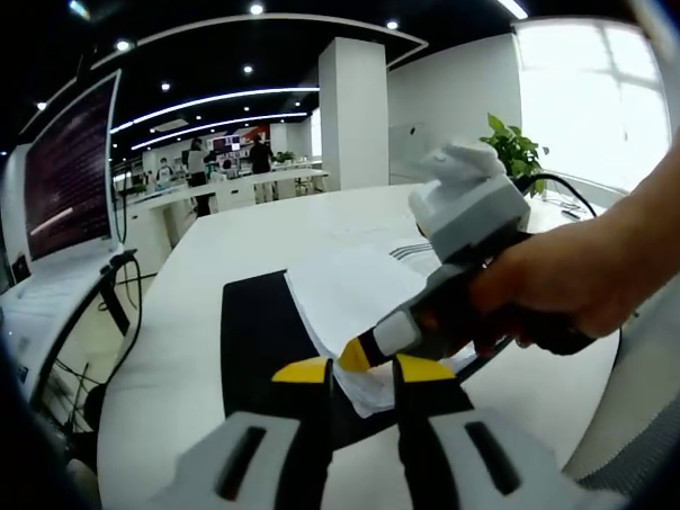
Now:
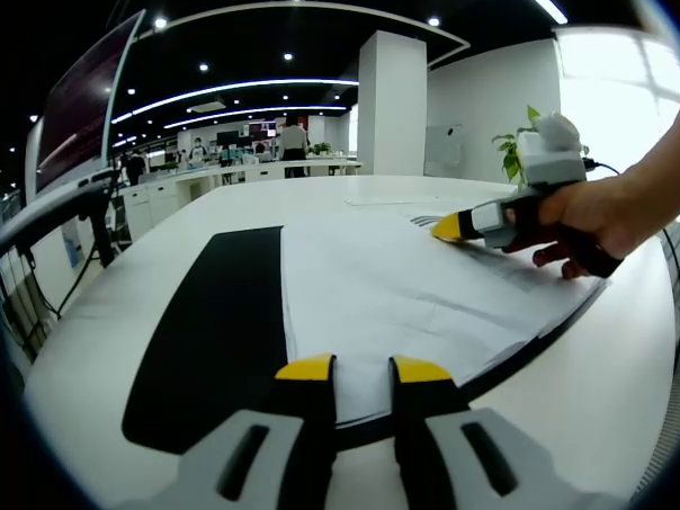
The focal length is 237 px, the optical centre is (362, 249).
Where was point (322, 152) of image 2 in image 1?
[287, 161]
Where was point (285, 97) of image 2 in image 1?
[246, 108]
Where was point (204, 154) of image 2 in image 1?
[170, 174]
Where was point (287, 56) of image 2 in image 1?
[247, 69]
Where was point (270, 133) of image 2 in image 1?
[235, 147]
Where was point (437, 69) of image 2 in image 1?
[395, 69]
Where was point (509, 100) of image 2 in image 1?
[469, 96]
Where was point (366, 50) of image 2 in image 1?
[325, 57]
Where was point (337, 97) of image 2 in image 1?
[297, 103]
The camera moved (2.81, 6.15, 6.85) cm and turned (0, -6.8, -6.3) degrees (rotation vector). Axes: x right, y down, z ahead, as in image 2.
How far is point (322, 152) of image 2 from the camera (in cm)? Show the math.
Match in image 1: (287, 161)
Lens distortion: too large to triangulate
Estimated depth ≈ 514.3 cm
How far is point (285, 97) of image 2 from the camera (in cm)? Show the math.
Match in image 1: (246, 108)
Lens distortion: too large to triangulate
Estimated depth ≈ 525.1 cm
